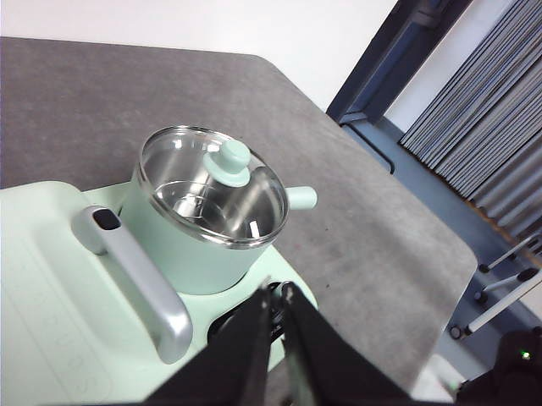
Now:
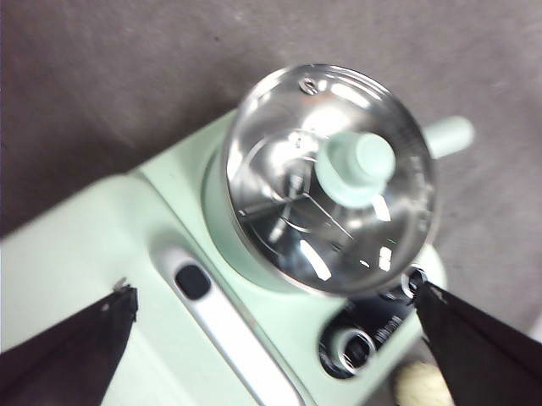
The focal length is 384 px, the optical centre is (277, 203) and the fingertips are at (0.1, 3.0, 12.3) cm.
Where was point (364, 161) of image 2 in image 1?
[232, 148]
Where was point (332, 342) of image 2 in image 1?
[219, 329]
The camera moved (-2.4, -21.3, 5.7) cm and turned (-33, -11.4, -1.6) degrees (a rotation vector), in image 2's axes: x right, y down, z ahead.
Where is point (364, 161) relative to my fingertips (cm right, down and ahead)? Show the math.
In image 1: (232, 148)
Lens distortion: small
With the camera's turn undone = (232, 148) rotated by (33, 11.4, 1.6) degrees = (315, -133)
Shift in y = -133 − 161 = -294 px
Pixels from centre = -133 − 203 = -336 px
Depth = (focal length × move down − pixels from centre × move ahead) ÷ shift = (384 × (-21.3) − (-336) × 5.7) ÷ (-294) = (-8179.2 − (-1915.2)) ÷ (-294) = -6264 ÷ (-294) = 21.3 cm
Right of the camera = (x − centre x) × depth ÷ focal length = (364 − 277) × 21.3 ÷ 384 = 4.8 cm
Down from the camera = (y − centre y) × depth ÷ focal length = (161 − 203) × 21.3 ÷ 384 = -2.3 cm
Offset = (right, down, depth) − fingertips = (4.8, -2.3, 21.3) − (0.1, 3.0, 12.3) = (4.7, -5.3, 9.0) cm
Is that point where the fingertips would close? no
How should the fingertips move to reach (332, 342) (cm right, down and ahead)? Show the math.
In image 1: (219, 329)
Lens distortion: small
With the camera's turn undone = (219, 329) rotated by (33, 11.4, 1.6) degrees = (298, 100)
Shift in y = 100 − 342 = -242 px
Pixels from centre = 100 − 203 = -103 px
Depth = (focal length × move down − pixels from centre × move ahead) ÷ shift = (384 × (-21.3) − (-103) × 5.7) ÷ (-242) = (-8179.2 − (-587.1)) ÷ (-242) = -7592.1 ÷ (-242) = 31.4 cm
Right of the camera = (x − centre x) × depth ÷ focal length = (332 − 277) × 31.4 ÷ 384 = 4.5 cm
Down from the camera = (y − centre y) × depth ÷ focal length = (342 − 203) × 31.4 ÷ 384 = 11.4 cm
Offset = (right, down, depth) − fingertips = (4.5, 11.4, 31.4) − (0.1, 3.0, 12.3) = (4.4, 8.4, 19.1) cm
Is that point where the fingertips would close? no
